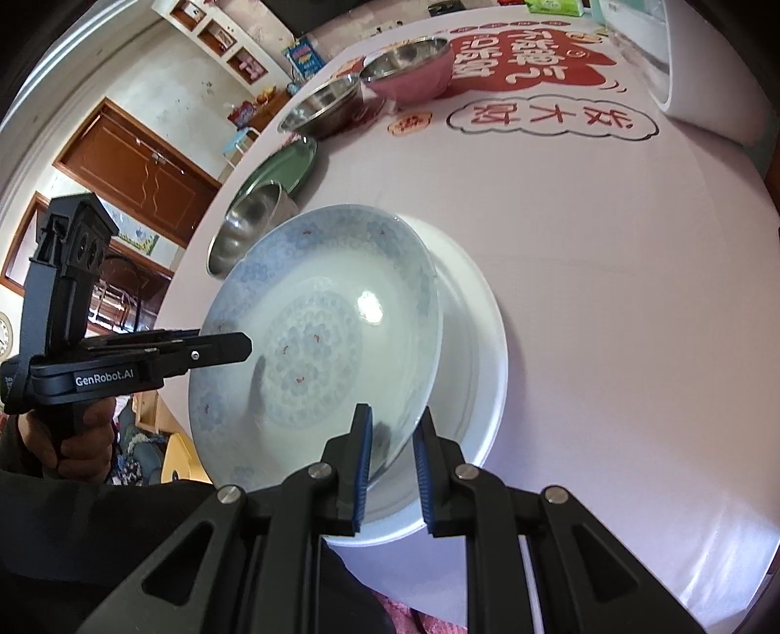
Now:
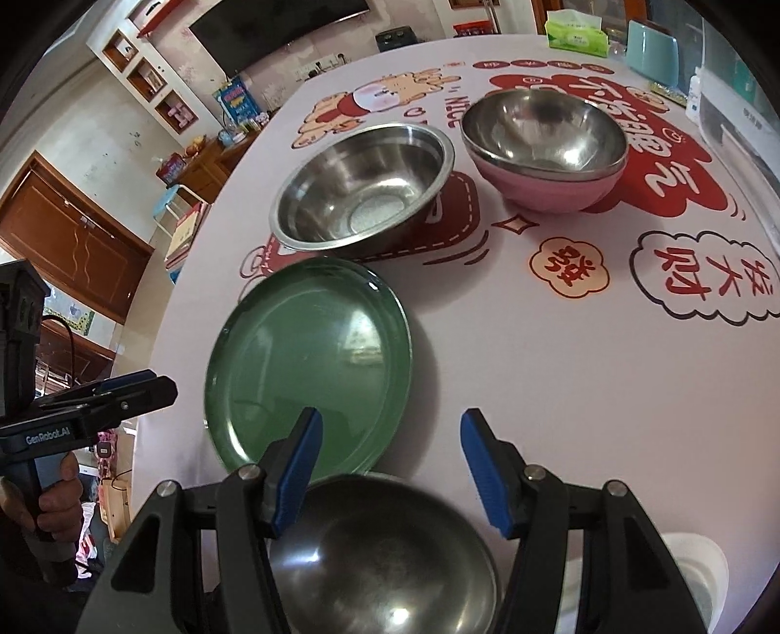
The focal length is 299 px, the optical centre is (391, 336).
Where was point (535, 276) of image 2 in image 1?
[387, 130]
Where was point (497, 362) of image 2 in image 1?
[350, 165]
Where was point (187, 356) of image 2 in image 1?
[227, 203]
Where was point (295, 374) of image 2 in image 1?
hidden
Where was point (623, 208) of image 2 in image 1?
[470, 93]
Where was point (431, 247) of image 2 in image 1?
[350, 129]
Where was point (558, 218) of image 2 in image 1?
[418, 105]
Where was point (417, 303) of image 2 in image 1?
[331, 151]
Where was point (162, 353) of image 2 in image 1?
[213, 209]
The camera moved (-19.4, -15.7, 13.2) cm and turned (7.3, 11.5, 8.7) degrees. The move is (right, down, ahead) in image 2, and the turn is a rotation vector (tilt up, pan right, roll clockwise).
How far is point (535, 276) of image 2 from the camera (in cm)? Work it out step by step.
In image 1: (387, 130)
Lens distortion: too large to triangulate
Depth ≈ 17.8 cm
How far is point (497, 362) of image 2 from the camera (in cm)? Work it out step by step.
In image 1: (350, 165)
Lens distortion: too large to triangulate
Depth ≈ 16.8 cm
